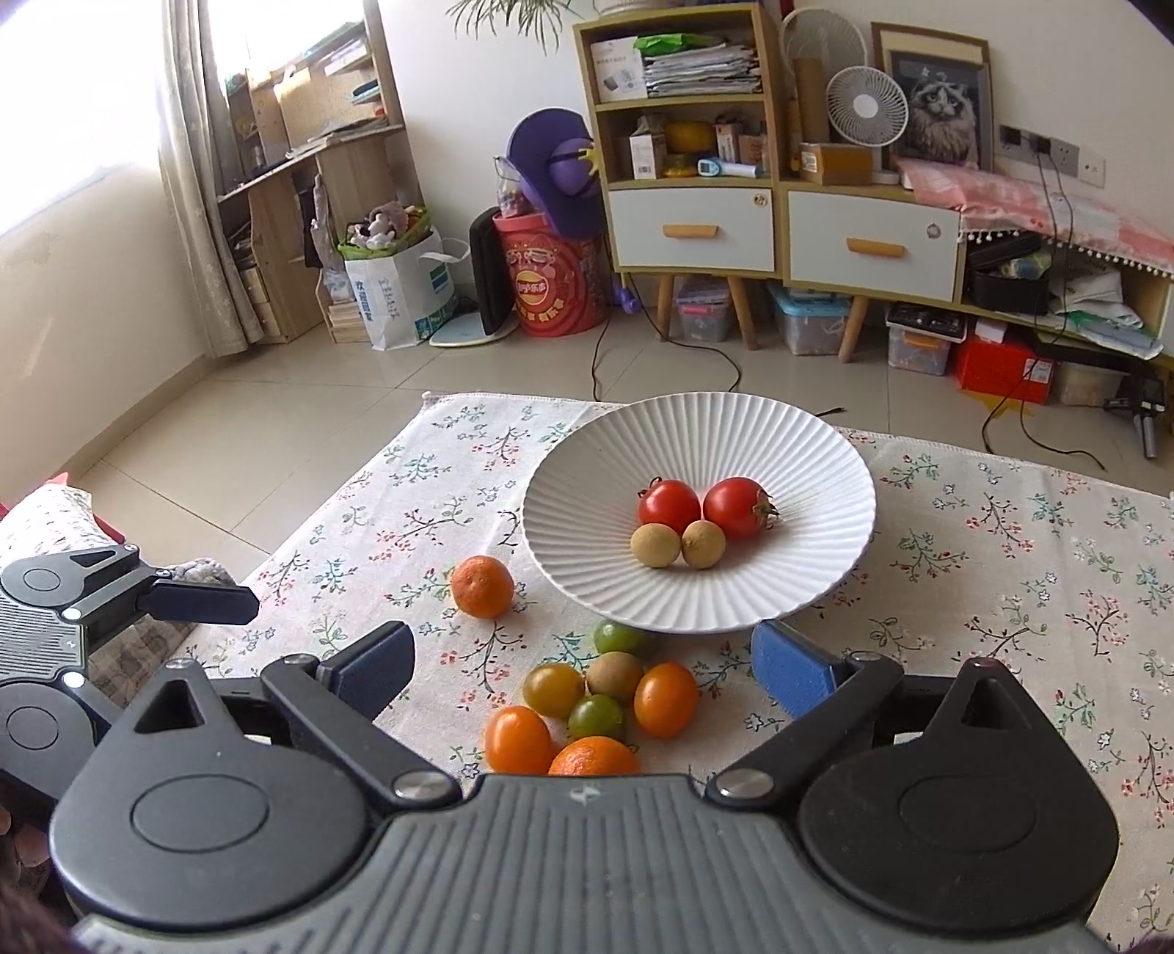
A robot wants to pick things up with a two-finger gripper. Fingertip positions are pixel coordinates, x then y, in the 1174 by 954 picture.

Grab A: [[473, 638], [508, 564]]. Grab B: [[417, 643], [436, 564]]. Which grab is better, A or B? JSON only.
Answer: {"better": "A", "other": "misses"}

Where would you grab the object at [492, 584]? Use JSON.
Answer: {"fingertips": [[468, 651], [505, 553]]}

